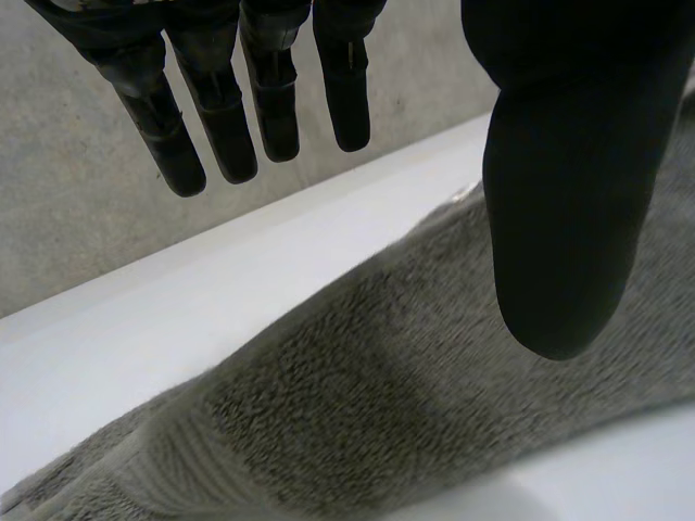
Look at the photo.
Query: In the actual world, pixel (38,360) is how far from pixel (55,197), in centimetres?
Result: 25.7
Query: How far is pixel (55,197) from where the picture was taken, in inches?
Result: 22.2
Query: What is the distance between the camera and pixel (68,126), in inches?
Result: 21.8
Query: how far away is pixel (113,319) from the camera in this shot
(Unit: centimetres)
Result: 44.8
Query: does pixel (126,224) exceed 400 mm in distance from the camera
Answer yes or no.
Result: Yes.
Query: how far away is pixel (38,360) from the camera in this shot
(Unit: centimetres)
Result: 40.9
